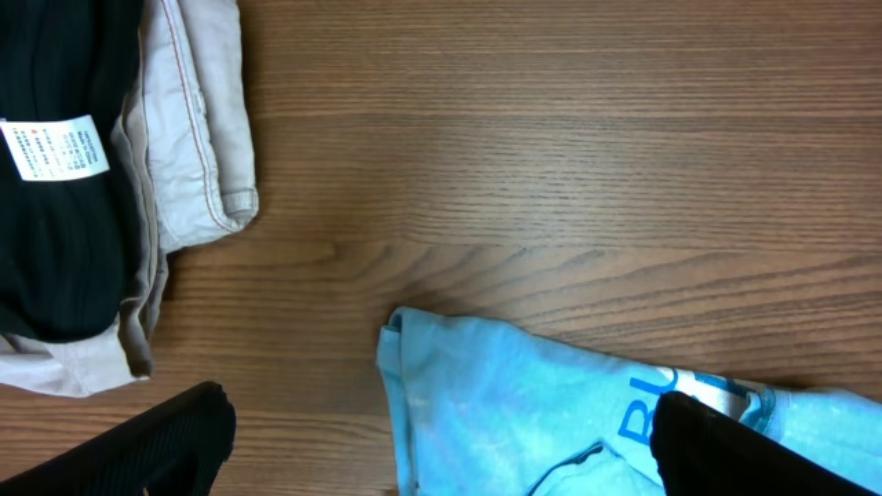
Input: Shift the hand to face the cloth seen at (521, 408): how much over and up or down? [cm]
Output: Go 5.2 cm to the right and 14.9 cm down.
Input: Shift the hand to face the black garment seen at (69, 39): how much over and up or down? [cm]
Output: Go 15.5 cm to the left and 6.9 cm up.
Input: How far ahead along the tool axis is the black garment seen at (69, 39) from the TCP? [cm]
Output: 13.4 cm along the approach axis.
Input: In the direction the gripper is pointing, how far off is the cloth seen at (521, 408)? [cm]
Output: Approx. 14.5 cm.
